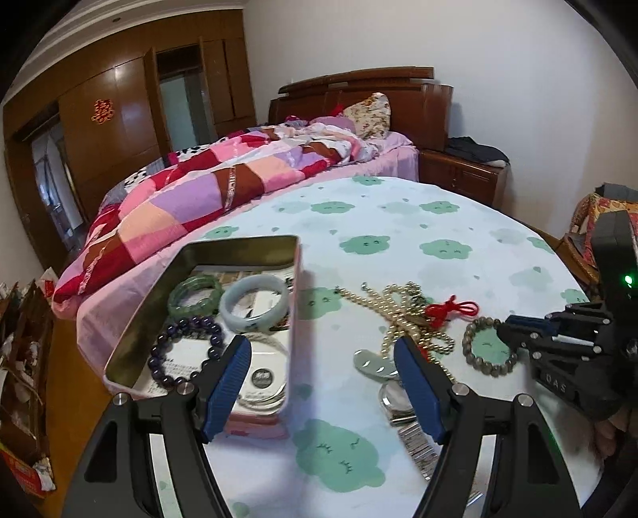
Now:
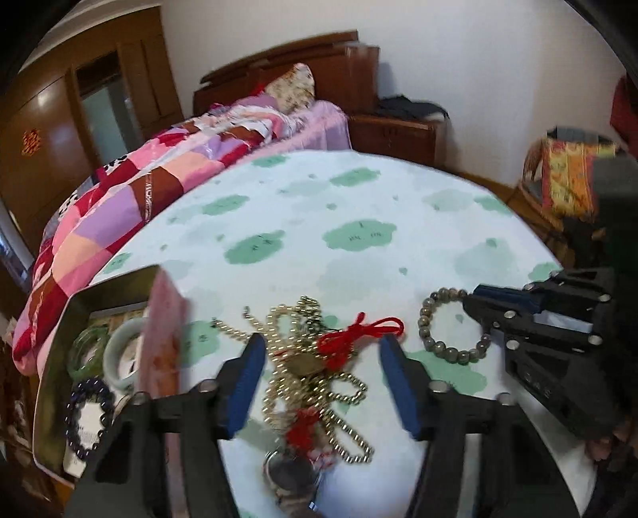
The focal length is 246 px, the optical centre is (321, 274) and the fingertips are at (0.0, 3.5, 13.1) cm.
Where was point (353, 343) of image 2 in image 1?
[447, 314]
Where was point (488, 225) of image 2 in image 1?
[536, 257]
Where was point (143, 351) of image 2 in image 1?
[295, 292]
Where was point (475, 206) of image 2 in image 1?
[527, 243]
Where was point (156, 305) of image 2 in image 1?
[298, 265]
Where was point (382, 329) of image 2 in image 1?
[465, 309]
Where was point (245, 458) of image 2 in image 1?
[364, 386]
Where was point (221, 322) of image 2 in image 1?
[344, 289]
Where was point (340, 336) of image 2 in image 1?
[440, 306]
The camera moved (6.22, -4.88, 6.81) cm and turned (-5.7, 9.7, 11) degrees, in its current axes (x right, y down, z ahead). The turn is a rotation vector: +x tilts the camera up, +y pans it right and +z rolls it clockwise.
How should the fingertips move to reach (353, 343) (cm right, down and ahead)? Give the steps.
In image 1: (447, 314)
Lens distortion: large, but it mostly cancels out here
With the camera's turn undone = (447, 314) rotated by (5.7, -9.7, -11) degrees = (400, 268)
Shift in y = 268 - 343 = -75 px
Pixels from centre = 268 - 274 = -6 px
Depth = (focal length · move down - pixels from centre · move ahead) / shift = (246 · (-4.88) - (-6) · 6.81) / (-75) = (-1200.48 - (-40.86)) / (-75) = -1159.62 / (-75) = 15.5 cm
Right of the camera ≈ 2.1 cm
Down from the camera ≈ 4.5 cm
Offset = (right, down, depth) - fingertips = (2.1, 4.5, 15.5) - (0.0, 3.5, 13.1) = (2.1, 1.0, 2.4) cm
Between the fingers? no
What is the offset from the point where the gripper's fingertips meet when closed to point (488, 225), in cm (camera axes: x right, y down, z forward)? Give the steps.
In image 1: (536, 257)
Lens distortion: too large to triangulate
Depth ≈ 21.5 cm
Right of the camera ≈ 17.8 cm
Down from the camera ≈ -5.2 cm
Offset = (right, down, depth) - fingertips = (17.8, -5.2, 21.5) - (0.0, 3.5, 13.1) = (17.8, -8.7, 8.4) cm
Between the fingers? no
